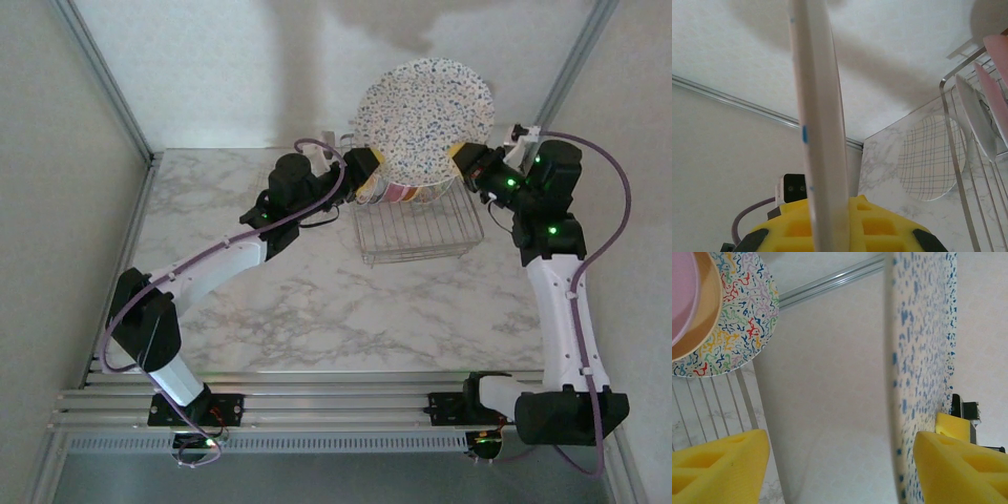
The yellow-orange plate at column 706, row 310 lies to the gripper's left.
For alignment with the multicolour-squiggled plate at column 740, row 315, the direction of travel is left.
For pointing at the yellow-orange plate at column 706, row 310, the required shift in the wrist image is up.
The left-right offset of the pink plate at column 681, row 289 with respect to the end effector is 20 cm left.
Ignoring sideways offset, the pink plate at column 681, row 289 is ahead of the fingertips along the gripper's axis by 20 cm.
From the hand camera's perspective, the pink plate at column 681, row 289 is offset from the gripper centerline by 4 cm up.
